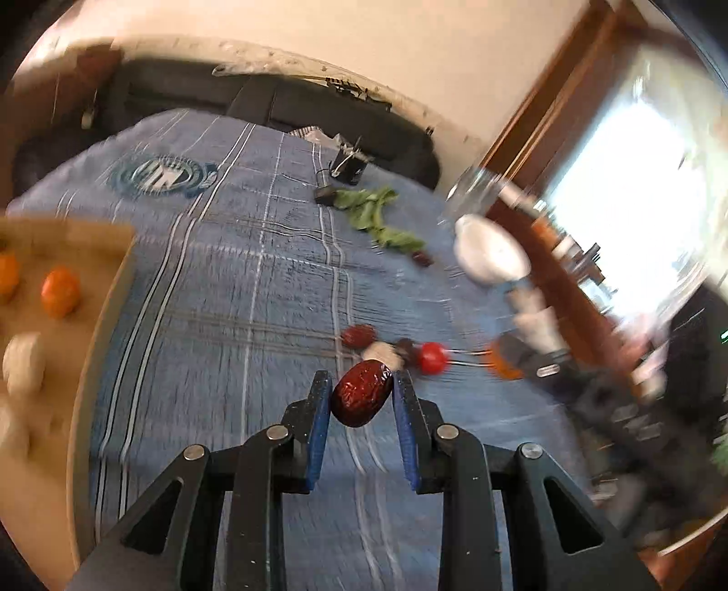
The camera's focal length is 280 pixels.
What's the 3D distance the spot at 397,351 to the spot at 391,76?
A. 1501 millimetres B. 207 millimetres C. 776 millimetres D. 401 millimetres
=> A
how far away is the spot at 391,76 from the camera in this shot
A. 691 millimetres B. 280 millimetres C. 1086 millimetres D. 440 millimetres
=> C
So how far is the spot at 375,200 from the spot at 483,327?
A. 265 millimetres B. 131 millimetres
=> A
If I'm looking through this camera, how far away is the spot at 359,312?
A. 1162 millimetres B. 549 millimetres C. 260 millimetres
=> C
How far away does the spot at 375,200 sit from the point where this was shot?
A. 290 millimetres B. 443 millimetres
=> B
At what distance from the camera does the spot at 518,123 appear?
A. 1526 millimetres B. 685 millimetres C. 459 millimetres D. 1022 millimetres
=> D
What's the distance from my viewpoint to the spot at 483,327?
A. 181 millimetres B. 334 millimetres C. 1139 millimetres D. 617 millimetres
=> B
